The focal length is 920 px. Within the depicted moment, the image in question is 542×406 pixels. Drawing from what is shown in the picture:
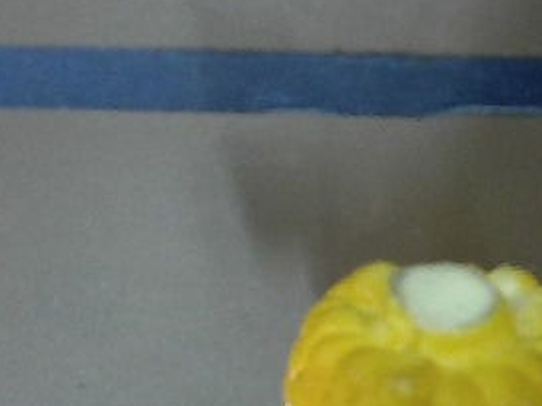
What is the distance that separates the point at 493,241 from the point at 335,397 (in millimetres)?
45

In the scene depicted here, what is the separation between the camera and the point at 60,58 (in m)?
0.148

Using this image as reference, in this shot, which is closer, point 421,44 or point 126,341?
point 421,44

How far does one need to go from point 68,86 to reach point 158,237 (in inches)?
1.13

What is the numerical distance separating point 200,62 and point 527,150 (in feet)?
0.173

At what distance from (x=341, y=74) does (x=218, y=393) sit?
0.065m

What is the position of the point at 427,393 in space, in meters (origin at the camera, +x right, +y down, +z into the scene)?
(0.020, 0.024, 0.114)

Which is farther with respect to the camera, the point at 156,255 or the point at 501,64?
the point at 156,255

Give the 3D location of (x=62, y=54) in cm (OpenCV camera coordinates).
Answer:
(-3.2, -2.3, 14.8)

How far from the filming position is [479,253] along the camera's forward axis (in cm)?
15.2

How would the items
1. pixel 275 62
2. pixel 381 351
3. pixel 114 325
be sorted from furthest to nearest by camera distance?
pixel 114 325, pixel 275 62, pixel 381 351

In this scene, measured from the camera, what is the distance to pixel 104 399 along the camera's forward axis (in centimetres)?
17.5

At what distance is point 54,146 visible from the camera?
0.154 meters

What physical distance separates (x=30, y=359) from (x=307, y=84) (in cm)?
7.4

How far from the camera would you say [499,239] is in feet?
0.493

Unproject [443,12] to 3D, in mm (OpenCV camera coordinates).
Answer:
(26, -28, 136)

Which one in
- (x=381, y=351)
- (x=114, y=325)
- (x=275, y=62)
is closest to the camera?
(x=381, y=351)

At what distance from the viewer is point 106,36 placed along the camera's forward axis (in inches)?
5.72

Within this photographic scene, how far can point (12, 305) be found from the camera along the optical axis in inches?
6.65

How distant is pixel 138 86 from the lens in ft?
0.484

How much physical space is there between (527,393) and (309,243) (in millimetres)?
53

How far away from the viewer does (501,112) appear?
0.462 ft

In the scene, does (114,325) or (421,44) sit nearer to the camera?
(421,44)
